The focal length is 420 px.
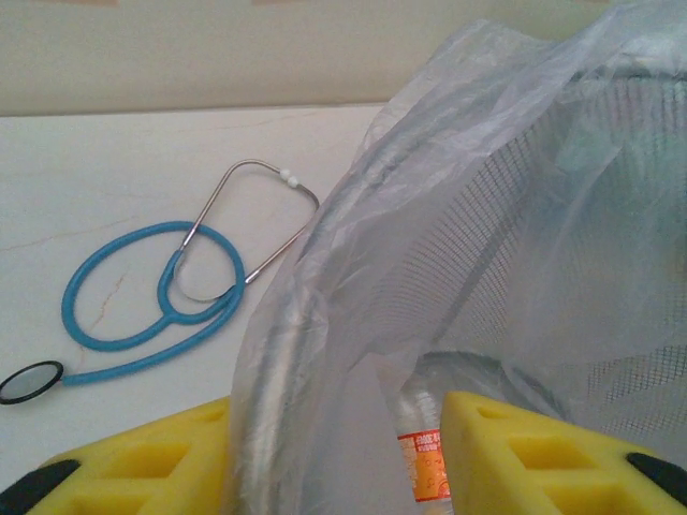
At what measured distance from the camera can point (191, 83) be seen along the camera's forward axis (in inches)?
19.70

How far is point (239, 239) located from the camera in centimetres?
42.1

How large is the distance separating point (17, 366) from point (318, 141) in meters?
0.363

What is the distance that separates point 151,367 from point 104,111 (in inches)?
13.46

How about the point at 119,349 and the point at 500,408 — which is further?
the point at 119,349

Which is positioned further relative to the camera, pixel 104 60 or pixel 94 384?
pixel 104 60

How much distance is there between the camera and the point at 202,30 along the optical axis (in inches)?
17.73

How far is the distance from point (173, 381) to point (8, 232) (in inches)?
9.20

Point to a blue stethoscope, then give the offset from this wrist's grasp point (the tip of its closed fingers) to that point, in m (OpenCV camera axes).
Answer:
[161,290], offset (-0.167, -0.005, 0.288)

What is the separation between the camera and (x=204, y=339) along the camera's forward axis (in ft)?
1.206

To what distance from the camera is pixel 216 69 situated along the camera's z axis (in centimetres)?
49.0

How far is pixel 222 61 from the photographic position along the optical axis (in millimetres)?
483

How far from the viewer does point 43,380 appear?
0.334 m

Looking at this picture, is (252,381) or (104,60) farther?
(104,60)

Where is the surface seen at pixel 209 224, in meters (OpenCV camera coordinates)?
(-0.136, -0.032, 0.427)

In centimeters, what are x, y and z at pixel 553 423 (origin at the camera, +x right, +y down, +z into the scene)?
(3.7, 2.9, 7.4)

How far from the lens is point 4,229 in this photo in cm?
41.0

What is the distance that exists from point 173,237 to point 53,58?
24.8 cm
